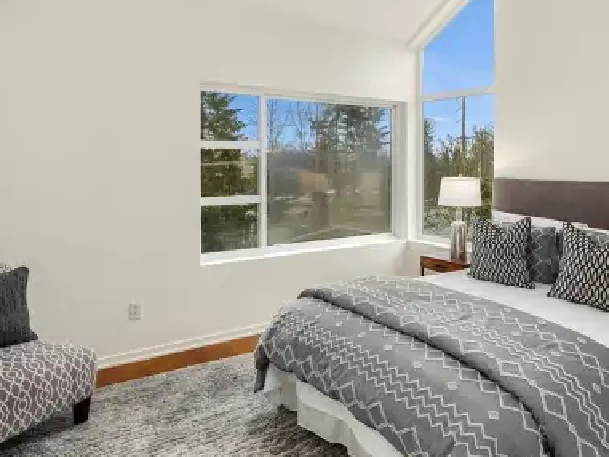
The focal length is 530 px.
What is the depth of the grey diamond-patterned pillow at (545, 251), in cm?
335.2
